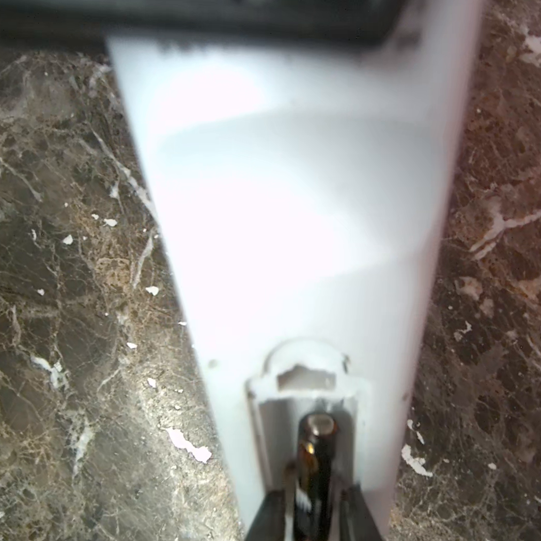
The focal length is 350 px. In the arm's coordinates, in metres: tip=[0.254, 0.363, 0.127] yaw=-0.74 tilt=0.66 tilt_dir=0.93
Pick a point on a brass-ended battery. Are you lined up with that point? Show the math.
Brass-ended battery: at (320, 429)
Where the gripper would land if lowered vertically: (307, 509)
Gap right in the image ≈ 0.005 m
Gap up in the image ≈ 0.022 m
Image right, in the arm's axes = (cos(yaw), sin(yaw)) = (cos(-0.74), sin(-0.74)) = (0.738, -0.674)
Image up, in the arm's axes = (-sin(yaw), cos(yaw)) = (0.674, 0.738)
Move = gap right × image right + gap up × image up = 0.005 × (0.738, -0.674) + 0.022 × (0.674, 0.738) = (0.019, 0.013) m
Target = tip + move = (0.254, 0.363) + (0.019, 0.013) = (0.273, 0.376) m
Length of the move = √(0.019² + 0.013²) = 0.023 m
Lined up (within 0.02 m)? 0.023 ≥ 0.02, so no
